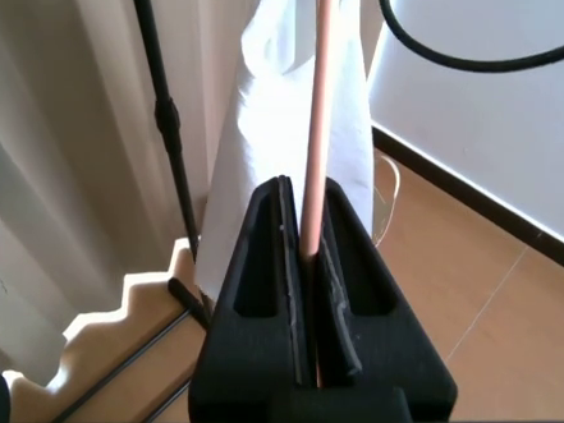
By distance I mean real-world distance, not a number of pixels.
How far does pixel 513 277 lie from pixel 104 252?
1.262 metres

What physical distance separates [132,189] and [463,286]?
1.051 meters

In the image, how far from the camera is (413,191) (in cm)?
161.7

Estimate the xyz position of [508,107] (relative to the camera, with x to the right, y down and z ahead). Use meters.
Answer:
(0.666, -0.308, 1.255)

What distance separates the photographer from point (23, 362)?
37.06 inches

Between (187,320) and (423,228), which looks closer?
(187,320)

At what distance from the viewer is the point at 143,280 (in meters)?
1.290

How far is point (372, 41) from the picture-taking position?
142.1 centimetres

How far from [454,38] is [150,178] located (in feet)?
3.204

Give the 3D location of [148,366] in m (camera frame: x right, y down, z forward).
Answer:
(-0.369, 0.427, 1.142)

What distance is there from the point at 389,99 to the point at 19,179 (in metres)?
1.245

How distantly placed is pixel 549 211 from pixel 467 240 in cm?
26.0

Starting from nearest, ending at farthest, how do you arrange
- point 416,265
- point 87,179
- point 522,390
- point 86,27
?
point 86,27
point 87,179
point 522,390
point 416,265

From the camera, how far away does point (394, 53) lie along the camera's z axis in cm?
142.8

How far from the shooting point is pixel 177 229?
131.2 cm

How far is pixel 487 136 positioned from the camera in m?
1.351

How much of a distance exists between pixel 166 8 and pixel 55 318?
81.9cm

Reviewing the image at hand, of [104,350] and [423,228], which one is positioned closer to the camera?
[104,350]

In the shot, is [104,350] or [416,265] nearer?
[104,350]

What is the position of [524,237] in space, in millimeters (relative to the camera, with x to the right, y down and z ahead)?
(822, 86, 1448)

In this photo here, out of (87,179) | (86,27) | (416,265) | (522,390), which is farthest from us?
(416,265)

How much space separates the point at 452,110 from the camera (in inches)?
54.65

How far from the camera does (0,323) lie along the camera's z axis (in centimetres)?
83.8
